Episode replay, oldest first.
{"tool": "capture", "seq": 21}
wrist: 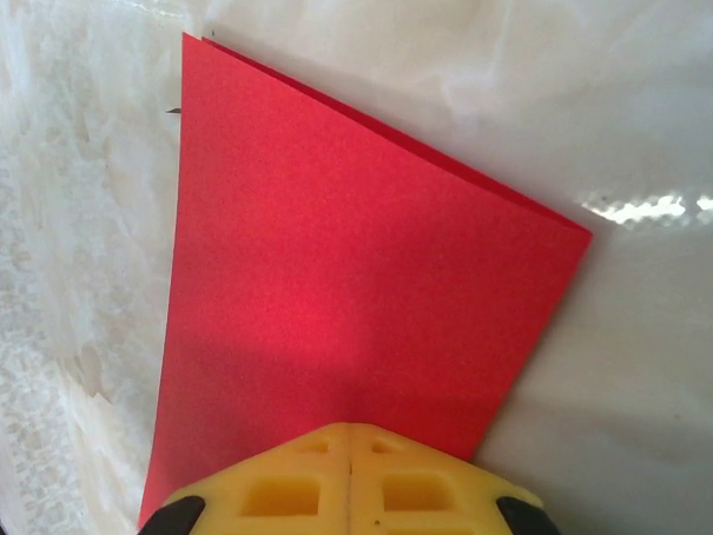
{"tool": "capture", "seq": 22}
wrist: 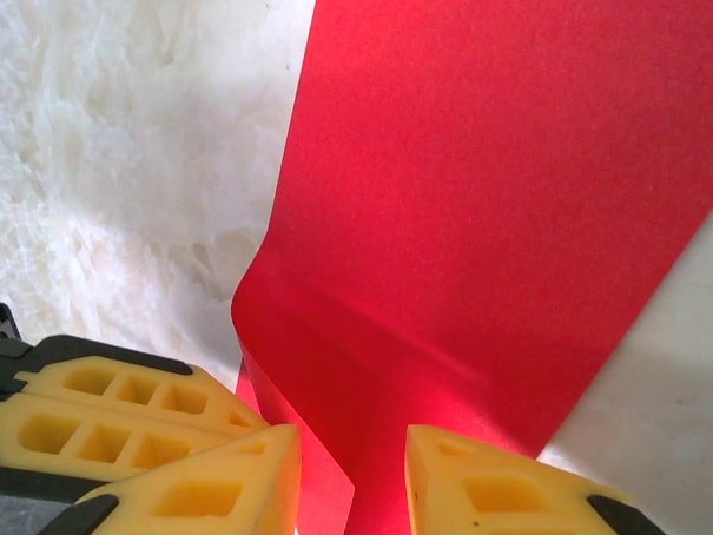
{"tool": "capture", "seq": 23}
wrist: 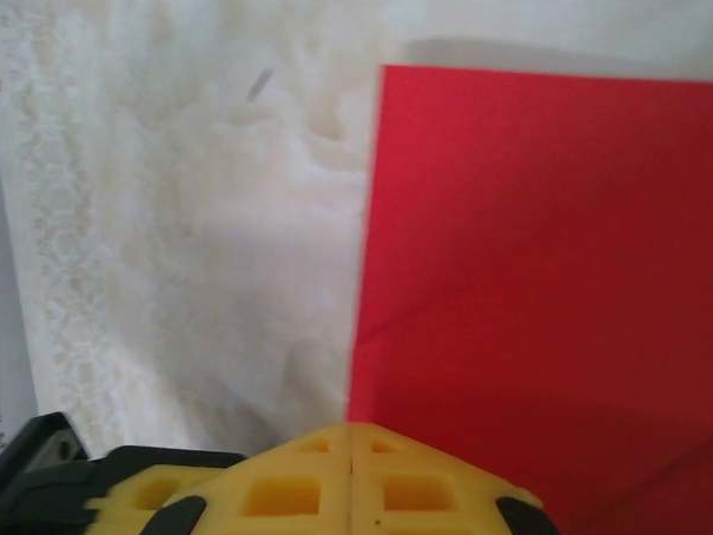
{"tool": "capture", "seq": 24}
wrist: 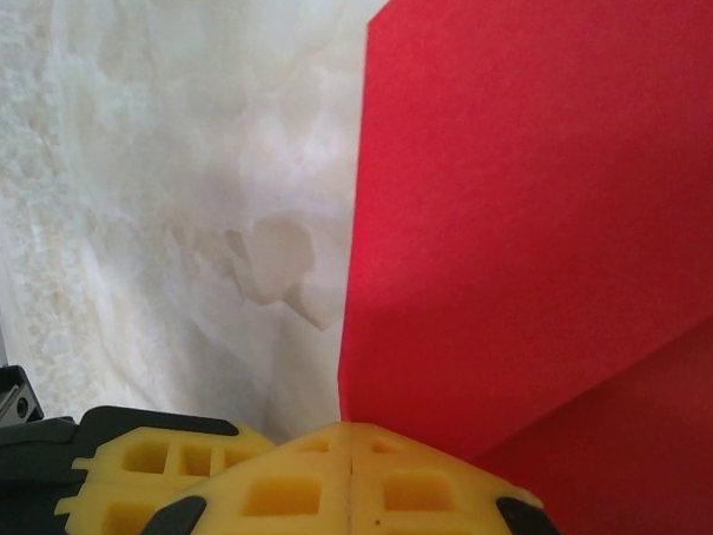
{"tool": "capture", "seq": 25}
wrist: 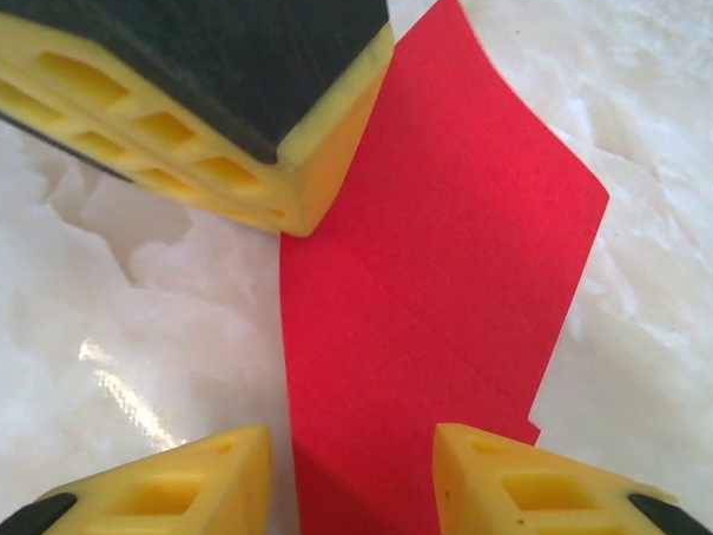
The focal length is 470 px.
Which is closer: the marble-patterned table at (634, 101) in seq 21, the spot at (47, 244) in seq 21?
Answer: The marble-patterned table at (634, 101) in seq 21 is closest.
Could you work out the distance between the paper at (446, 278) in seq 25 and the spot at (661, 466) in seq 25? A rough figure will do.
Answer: Around 9 cm.
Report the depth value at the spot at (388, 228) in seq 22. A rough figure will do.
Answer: It's 11 cm away.
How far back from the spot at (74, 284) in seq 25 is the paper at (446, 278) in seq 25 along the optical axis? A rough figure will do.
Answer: The gap is 3 cm.
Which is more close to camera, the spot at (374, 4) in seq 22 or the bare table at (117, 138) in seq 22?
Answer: The closer one is the spot at (374, 4) in seq 22.
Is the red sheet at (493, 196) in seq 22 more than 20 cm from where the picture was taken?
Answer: No
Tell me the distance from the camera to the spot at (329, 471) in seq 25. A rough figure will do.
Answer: The depth is 11 cm.
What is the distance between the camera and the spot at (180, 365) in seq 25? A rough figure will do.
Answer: I'd estimate 11 cm.
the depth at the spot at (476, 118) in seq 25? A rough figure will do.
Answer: Somewhere near 18 cm.
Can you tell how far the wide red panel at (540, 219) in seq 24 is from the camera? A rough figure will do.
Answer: Estimated at 7 cm.
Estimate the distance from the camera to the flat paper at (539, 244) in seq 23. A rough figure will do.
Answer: It's roughly 7 cm from the lens.
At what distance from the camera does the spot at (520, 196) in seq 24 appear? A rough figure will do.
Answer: 7 cm or so.
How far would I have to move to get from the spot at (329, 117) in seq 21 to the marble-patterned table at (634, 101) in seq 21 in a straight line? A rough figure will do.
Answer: Looks like 4 cm.
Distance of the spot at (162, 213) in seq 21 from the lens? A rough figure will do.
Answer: It's 13 cm away.
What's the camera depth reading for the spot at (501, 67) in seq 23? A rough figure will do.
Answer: That's 7 cm.
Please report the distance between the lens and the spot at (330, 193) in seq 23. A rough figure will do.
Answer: That's 11 cm.
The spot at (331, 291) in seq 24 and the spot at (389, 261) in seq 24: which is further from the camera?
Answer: The spot at (331, 291) in seq 24 is further away.
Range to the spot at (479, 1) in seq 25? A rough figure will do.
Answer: The camera is 21 cm from the spot at (479, 1) in seq 25.
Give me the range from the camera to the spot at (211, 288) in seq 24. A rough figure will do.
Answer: About 15 cm from the camera.
